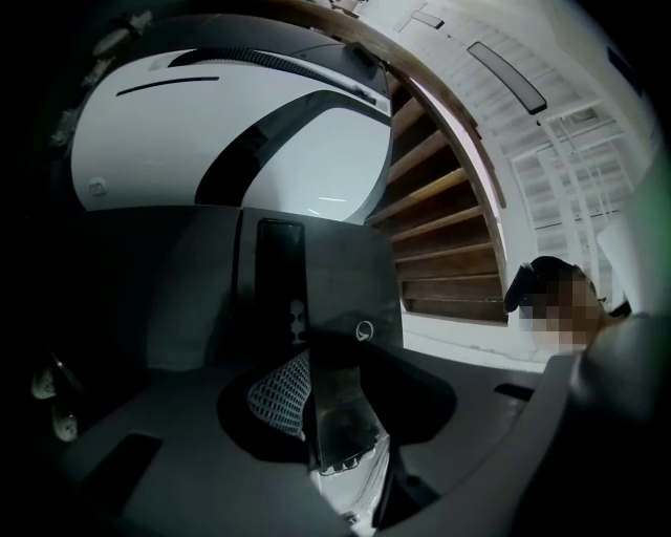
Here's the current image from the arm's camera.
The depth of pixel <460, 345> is 126.1 centimeters.
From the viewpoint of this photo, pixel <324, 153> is 30.7 centimeters away.
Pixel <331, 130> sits 29.3 centimeters from the camera.
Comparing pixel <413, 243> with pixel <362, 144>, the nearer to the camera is pixel <362, 144>.
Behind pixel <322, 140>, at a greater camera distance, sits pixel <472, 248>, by 75.0 centimeters.
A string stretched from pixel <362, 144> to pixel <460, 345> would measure 191.2 centimeters.
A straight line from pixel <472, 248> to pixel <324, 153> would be 135.2 centimeters long.
